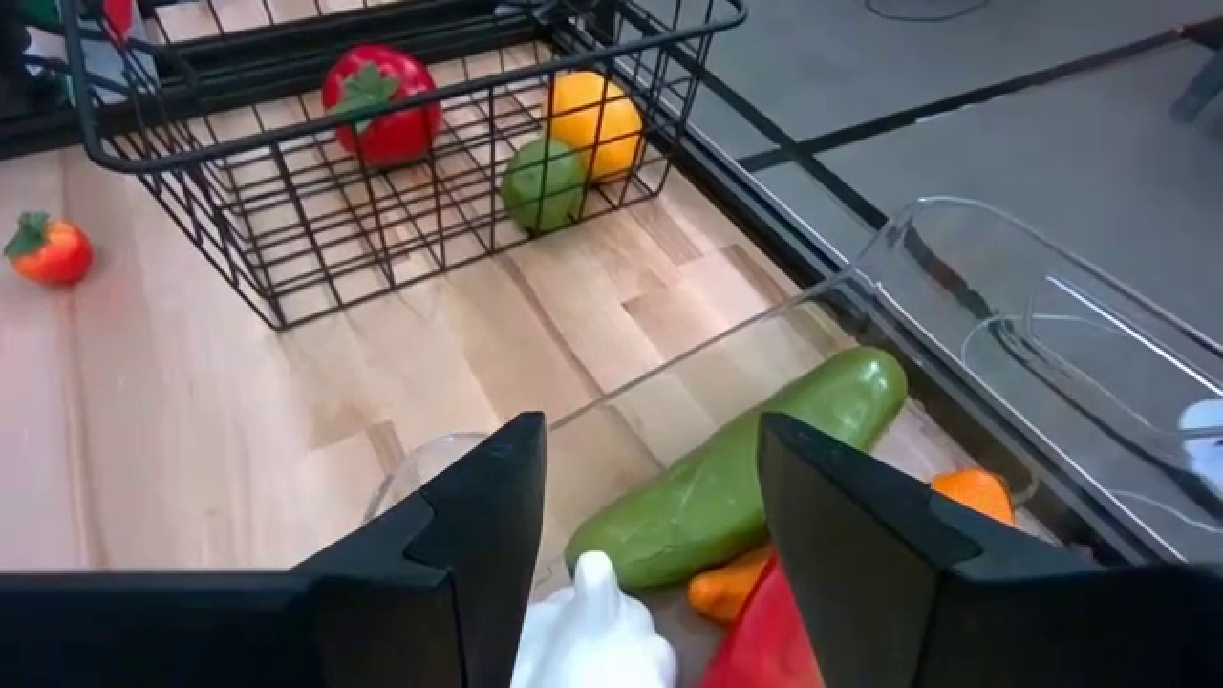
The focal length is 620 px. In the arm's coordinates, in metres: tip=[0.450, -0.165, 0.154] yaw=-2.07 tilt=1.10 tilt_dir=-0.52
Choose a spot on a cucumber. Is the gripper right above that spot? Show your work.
Cucumber: pixel (685, 522)
Going straight down, the gripper lands at: (631, 630)
Error right in the image ~ 0.021 m
Error up in the image ~ 0.040 m
Image right, in the arm's axes = (cos(yaw), sin(yaw)) = (cos(-2.07), sin(-2.07)) = (-0.479, -0.878)
Image up, in the arm's axes = (-sin(yaw), cos(yaw)) = (0.878, -0.479)
Move = error right * image right + error up * image up = 0.021 * (-0.479, -0.878) + 0.040 * (0.878, -0.479) = (0.025, -0.038) m
Target = tip + move = (0.450, -0.165) + (0.025, -0.038) = (0.475, -0.203) m
Length of the move = sqrt(0.025**2 + (-0.038)**2) = 0.045 m
Lined up (within 0.02 m)? 0.045 >= 0.02, so no
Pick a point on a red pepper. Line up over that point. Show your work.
Red pepper: pixel (767, 658)
Going straight down, the gripper lands at: (631, 630)
Error right in the image ~ 0.042 m
Error up in the image ~ -0.006 m
Image right, in the arm's axes = (cos(yaw), sin(yaw)) = (cos(-2.07), sin(-2.07)) = (-0.479, -0.878)
Image up, in the arm's axes = (-sin(yaw), cos(yaw)) = (0.878, -0.479)
Move = error right * image right + error up * image up = 0.042 * (-0.479, -0.878) + (-0.006) * (0.878, -0.479) = (-0.025, -0.034) m
Target = tip + move = (0.450, -0.165) + (-0.025, -0.034) = (0.425, -0.199) m
Length of the move = sqrt((-0.025)**2 + (-0.034)**2) = 0.042 m
Lined up already (within 0.02 m)? 0.042 >= 0.02, so no
